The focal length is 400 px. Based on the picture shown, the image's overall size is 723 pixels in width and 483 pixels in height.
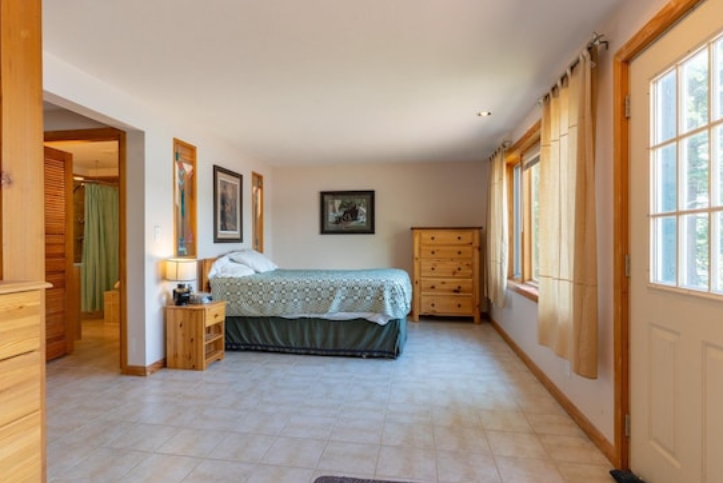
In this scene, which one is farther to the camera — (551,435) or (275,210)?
(275,210)

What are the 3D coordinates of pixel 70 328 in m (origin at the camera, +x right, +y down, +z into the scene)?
(-3.03, 0.91, 4.07)

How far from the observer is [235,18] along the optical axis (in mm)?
2094

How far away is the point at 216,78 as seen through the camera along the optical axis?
2.87 meters

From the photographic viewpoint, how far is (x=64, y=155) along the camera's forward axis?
13.8 feet

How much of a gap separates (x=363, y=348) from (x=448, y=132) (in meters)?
2.49

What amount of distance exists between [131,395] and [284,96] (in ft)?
8.50

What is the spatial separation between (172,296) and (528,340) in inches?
131

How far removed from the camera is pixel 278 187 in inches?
261

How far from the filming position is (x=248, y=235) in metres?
5.58

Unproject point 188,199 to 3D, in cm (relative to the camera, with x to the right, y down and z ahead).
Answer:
(-176, -43, 403)

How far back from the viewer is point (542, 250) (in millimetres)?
2885

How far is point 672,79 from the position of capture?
5.60 feet

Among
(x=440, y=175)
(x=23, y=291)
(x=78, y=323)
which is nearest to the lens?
(x=23, y=291)

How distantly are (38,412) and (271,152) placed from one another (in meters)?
4.54

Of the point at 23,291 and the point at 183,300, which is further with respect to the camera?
the point at 183,300

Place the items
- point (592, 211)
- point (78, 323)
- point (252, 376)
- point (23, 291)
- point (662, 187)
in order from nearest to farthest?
point (23, 291), point (662, 187), point (592, 211), point (252, 376), point (78, 323)

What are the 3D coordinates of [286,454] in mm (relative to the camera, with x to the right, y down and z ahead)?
(-406, 1138, 2150)

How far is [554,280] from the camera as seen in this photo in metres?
2.65

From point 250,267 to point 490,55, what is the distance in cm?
337

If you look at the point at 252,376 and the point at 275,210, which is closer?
the point at 252,376

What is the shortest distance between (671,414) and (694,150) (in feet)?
3.46

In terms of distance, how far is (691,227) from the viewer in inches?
63.4
